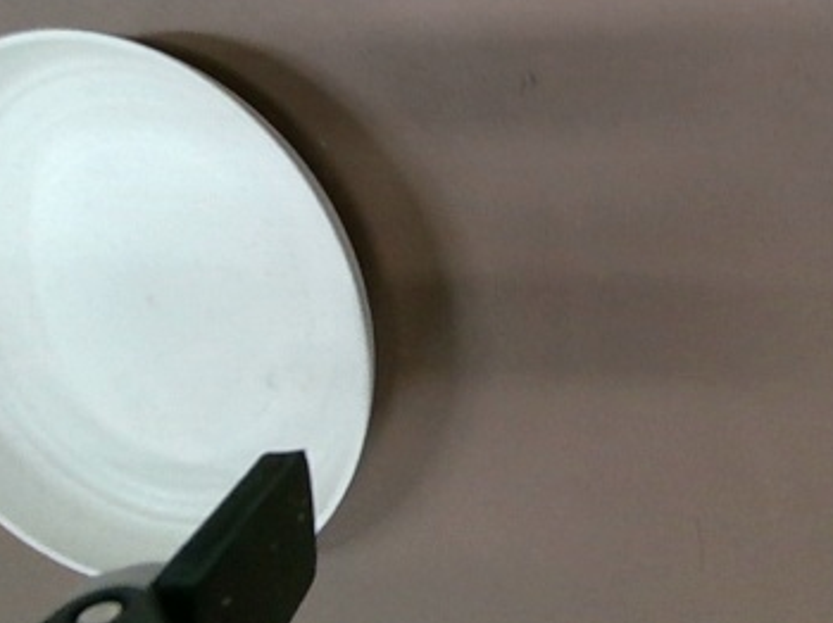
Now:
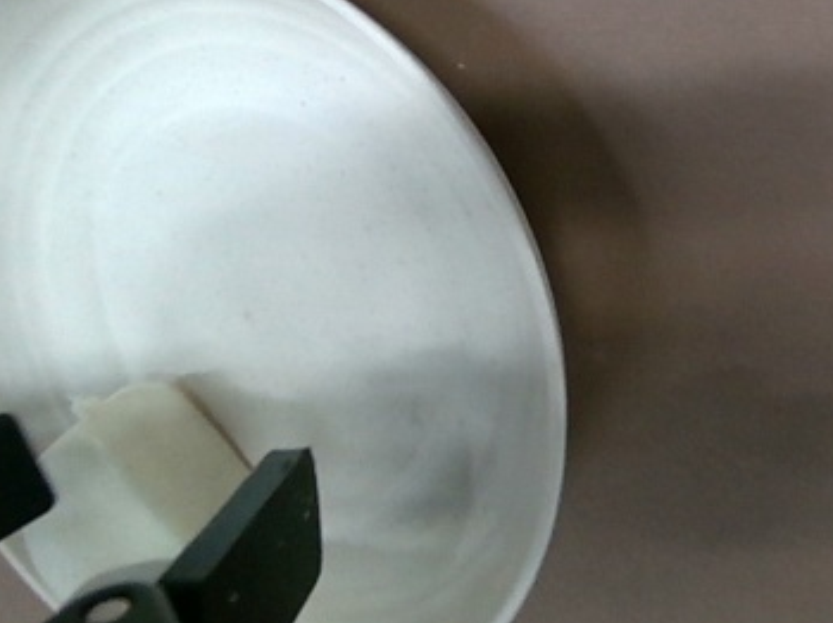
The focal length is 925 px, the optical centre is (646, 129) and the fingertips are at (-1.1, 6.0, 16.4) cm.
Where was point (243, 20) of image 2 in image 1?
[138, 88]
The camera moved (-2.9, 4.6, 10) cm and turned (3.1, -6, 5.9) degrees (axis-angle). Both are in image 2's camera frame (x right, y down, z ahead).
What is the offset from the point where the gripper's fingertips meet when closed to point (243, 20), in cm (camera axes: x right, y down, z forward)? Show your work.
Same point in image 1: (138, 88)
Lens distortion: small
Without the rotation = (138, 88) rotated by (-3.1, 6, -5.9) degrees = (258, 184)
Shift in y = 184 - 20 = 164 px
Pixels from centre = 184 - 129 = 55 px
Depth = (focal length × move down - pixels from centre × move ahead) / shift = (925 × 4.6 - 55 × 10) / 164 = (4255 - 550) / 164 = 3705 / 164 = 22.6 cm
Right of the camera = (x - centre x) × depth / focal length = (243 - 646) × 22.6 / 925 = -9.8 cm
Down from the camera = (y - centre y) × depth / focal length = (20 - 129) × 22.6 / 925 = -2.7 cm
Offset = (right, down, depth) - fingertips = (-9.8, -2.7, 22.6) - (-1.1, 6.0, 16.4) = (-8.7, -8.7, 6.2) cm
Between the fingers? no
